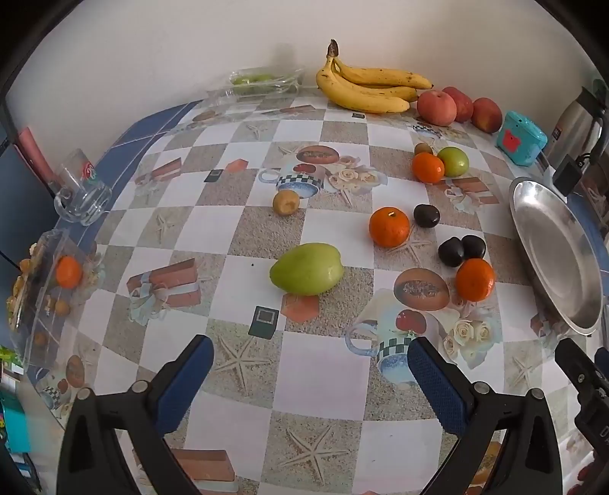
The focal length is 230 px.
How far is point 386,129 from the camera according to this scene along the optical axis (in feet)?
0.954

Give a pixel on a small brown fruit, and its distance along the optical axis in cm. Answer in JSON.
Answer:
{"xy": [286, 203], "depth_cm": 21.0}

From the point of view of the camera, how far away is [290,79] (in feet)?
1.002

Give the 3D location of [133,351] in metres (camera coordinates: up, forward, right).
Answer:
(-0.079, 0.166, -0.166)

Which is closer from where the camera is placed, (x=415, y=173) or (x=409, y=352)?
(x=409, y=352)

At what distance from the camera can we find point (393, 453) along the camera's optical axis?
12.2 centimetres

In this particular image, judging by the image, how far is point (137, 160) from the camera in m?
0.320

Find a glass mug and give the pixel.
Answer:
(77,186)

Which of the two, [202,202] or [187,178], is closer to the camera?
[202,202]

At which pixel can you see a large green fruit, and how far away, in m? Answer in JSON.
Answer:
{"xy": [306, 269], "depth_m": 0.160}

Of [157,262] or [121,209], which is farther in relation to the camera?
[121,209]

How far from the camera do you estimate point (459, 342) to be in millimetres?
156

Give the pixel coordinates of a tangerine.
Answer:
[69, 270]

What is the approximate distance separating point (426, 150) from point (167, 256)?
1.059ft

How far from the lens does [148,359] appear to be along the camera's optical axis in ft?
0.533

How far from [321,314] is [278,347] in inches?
1.60

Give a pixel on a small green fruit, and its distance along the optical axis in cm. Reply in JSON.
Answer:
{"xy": [452, 161], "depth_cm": 21.9}

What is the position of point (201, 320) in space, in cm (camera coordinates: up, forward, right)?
(-4.4, 17.9, -9.0)

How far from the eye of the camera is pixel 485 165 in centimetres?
25.7

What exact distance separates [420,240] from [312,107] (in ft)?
1.003

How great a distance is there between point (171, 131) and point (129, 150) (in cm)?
12.0

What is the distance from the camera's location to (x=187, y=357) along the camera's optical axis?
0.082m
